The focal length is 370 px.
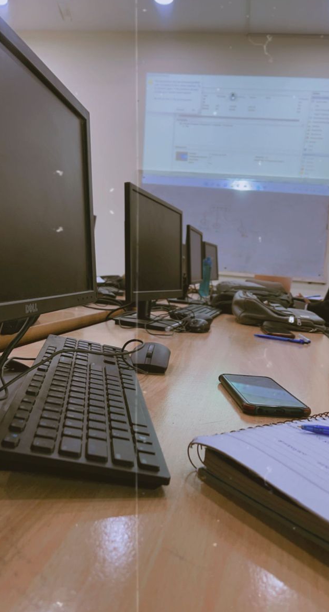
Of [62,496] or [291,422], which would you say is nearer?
[62,496]

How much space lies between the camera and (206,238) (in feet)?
11.8

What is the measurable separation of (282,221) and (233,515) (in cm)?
344

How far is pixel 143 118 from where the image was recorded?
347 cm

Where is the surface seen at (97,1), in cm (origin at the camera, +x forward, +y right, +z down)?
(298, -54, -242)

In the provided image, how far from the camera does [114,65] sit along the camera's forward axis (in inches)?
137

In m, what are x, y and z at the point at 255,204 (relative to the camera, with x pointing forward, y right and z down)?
(3.45, 0.85, -0.94)

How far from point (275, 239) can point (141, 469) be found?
3.42m

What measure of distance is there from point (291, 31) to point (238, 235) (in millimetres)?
1742

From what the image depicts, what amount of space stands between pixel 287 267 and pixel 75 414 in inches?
133

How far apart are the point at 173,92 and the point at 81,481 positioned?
3.71 meters

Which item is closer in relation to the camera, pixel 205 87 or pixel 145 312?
pixel 145 312

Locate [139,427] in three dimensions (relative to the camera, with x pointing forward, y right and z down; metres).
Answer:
(0.42, -0.03, 0.14)

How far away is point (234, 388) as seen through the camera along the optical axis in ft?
2.11

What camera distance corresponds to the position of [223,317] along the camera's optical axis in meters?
1.73

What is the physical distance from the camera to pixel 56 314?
3.79 feet

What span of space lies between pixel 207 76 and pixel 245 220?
1322mm

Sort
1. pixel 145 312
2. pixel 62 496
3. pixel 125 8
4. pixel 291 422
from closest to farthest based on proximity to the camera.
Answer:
pixel 62 496, pixel 291 422, pixel 145 312, pixel 125 8

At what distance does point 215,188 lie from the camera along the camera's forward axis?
11.5ft

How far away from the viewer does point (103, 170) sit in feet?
11.7

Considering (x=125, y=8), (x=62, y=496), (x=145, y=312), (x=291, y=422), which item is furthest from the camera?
(x=125, y=8)

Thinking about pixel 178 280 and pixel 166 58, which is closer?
pixel 178 280

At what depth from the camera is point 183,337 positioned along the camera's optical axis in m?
1.16
